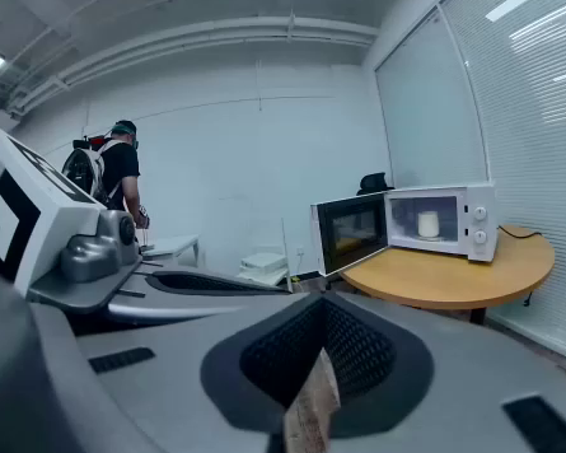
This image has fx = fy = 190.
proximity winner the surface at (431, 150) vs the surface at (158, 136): surface at (431, 150)
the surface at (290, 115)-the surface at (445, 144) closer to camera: surface at (445, 144)
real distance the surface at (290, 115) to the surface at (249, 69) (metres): 0.84
